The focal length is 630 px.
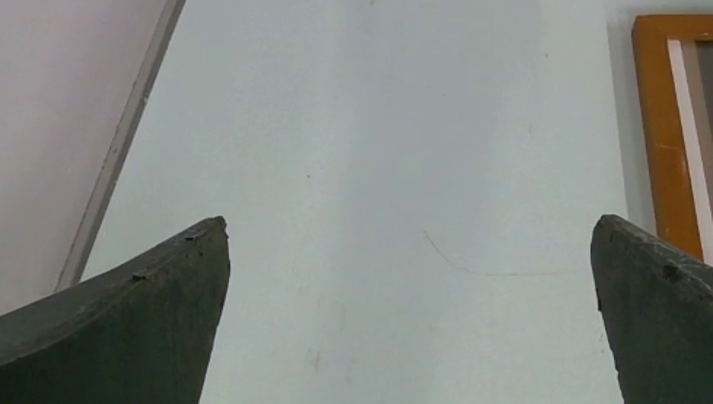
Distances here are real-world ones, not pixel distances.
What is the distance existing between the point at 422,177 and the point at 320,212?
7.4cm

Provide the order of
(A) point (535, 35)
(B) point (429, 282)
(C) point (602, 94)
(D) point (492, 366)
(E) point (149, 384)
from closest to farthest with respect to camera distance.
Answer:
(E) point (149, 384), (D) point (492, 366), (B) point (429, 282), (C) point (602, 94), (A) point (535, 35)

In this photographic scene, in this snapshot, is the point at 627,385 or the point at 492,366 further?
the point at 492,366

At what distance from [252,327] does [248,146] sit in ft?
0.441

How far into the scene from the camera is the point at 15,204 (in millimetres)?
443

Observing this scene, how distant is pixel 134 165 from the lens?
47.9cm

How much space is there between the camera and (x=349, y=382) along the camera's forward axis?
0.383 meters

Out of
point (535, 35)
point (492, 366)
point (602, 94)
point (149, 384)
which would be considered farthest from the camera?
point (535, 35)

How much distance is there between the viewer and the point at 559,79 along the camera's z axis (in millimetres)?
450

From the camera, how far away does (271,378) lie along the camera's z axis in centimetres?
39.2

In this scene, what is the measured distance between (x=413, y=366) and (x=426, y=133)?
0.163 metres

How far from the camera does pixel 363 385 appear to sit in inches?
14.98

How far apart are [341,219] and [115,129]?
8.33 inches

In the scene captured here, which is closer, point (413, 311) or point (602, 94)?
point (413, 311)

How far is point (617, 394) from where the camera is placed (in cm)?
35.2

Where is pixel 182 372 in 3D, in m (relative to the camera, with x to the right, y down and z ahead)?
(-0.033, 0.032, 0.126)

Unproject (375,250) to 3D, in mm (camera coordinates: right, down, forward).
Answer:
(14, 31, 416)

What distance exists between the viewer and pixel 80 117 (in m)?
0.497

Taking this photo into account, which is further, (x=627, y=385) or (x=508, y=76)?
(x=508, y=76)

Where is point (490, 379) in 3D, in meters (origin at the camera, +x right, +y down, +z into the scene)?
(0.079, 0.103, 0.368)

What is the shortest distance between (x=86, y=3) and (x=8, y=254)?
0.195m

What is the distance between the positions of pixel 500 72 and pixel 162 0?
1.034ft

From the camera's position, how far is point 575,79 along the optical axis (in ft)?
1.468
